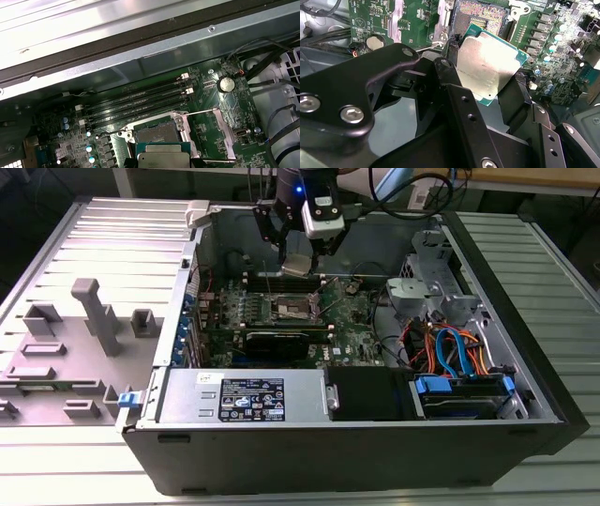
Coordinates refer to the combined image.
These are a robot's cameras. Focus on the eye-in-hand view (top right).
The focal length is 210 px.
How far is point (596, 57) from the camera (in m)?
0.234
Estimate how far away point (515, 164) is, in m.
0.081
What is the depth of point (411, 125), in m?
0.214
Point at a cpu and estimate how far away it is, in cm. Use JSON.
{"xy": [489, 65], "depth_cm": 14.0}
